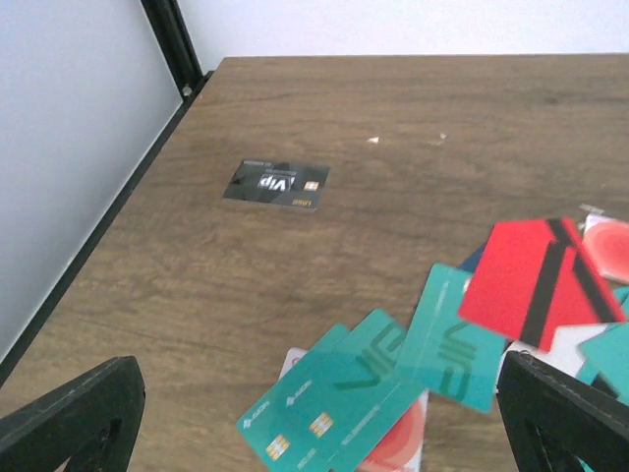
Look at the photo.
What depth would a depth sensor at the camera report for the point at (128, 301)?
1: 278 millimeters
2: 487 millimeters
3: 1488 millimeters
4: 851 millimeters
1: 278 millimeters
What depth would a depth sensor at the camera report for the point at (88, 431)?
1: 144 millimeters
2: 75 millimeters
2: 75 millimeters
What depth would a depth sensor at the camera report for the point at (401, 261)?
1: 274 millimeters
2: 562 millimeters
1: 274 millimeters
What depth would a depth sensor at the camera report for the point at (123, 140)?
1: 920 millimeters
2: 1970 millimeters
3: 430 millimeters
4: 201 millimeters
3: 430 millimeters
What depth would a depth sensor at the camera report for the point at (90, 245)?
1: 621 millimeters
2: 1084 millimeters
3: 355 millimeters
3: 355 millimeters
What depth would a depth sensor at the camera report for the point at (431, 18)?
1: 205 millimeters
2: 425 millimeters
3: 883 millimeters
2: 425 millimeters
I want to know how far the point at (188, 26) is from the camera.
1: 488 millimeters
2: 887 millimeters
1: 488 millimeters
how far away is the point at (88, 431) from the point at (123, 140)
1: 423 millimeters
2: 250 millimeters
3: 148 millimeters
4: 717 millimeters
1: 423 millimeters
